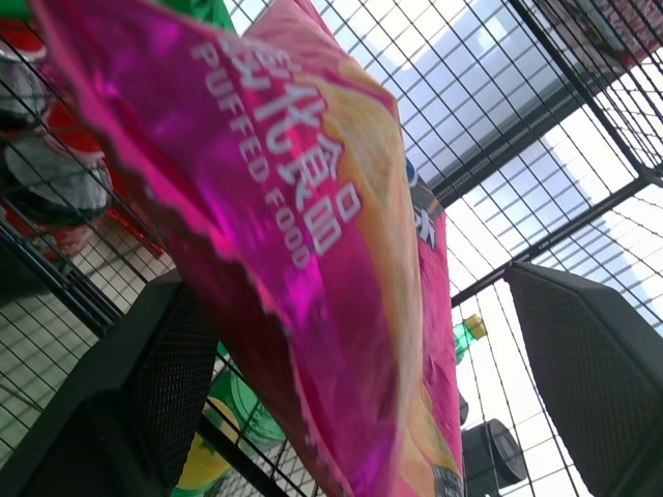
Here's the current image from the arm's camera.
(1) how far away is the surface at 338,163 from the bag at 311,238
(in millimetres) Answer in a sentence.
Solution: distance from the bag at 311,238 to the surface at 338,163 is roughly 18 mm
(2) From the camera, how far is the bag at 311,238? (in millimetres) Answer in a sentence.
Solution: The camera is separated from the bag at 311,238 by 73 mm.
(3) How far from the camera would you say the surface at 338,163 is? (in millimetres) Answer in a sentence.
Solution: The scene depth at the surface at 338,163 is 82 mm.
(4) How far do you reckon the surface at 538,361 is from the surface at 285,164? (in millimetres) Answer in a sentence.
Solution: The distance separating the surface at 538,361 and the surface at 285,164 is roughly 69 mm.
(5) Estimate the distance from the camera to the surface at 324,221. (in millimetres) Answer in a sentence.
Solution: Looking through the camera, the surface at 324,221 is about 76 mm away.
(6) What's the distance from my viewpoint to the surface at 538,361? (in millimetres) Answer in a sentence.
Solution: The surface at 538,361 has a depth from the camera of 89 mm.
